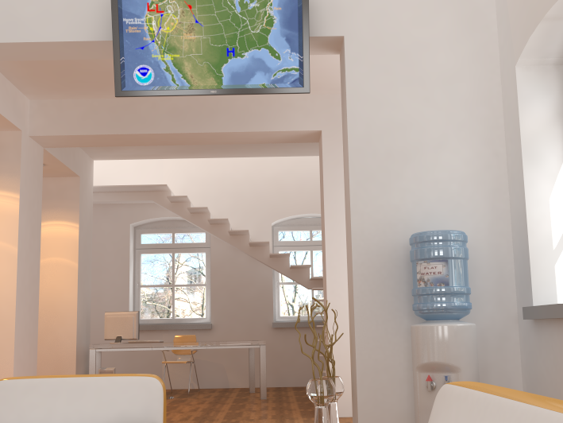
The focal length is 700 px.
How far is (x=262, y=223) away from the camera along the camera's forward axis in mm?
11400

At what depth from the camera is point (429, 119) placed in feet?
16.6

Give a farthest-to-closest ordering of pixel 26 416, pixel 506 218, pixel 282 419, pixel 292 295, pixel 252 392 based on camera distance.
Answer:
1. pixel 292 295
2. pixel 252 392
3. pixel 282 419
4. pixel 506 218
5. pixel 26 416

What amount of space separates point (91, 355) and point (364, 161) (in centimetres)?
523

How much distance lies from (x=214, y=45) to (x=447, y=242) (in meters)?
2.11

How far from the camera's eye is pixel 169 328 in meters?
11.0

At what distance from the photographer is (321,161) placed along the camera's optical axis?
25.4 ft

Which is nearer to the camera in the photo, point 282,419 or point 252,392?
point 282,419

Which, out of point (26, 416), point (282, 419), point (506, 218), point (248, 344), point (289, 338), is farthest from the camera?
point (289, 338)

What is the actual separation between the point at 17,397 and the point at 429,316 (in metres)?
2.48

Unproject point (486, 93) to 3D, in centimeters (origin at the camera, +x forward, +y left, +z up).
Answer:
(511, -147, 85)

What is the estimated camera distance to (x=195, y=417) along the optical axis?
285 inches

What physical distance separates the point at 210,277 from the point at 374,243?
6963 millimetres

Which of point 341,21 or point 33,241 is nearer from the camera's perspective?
point 341,21

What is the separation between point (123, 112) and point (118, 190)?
10.5 ft

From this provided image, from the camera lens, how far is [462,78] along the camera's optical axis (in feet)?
16.8

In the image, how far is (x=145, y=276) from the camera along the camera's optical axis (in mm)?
13338

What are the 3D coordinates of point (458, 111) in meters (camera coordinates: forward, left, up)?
(5.08, -1.27, 0.71)

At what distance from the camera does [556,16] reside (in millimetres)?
4304

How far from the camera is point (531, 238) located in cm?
462

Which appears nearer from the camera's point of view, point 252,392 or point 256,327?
point 252,392

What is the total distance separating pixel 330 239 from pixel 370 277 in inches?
99.2

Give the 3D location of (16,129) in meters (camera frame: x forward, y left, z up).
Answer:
(7.28, 2.75, 0.85)
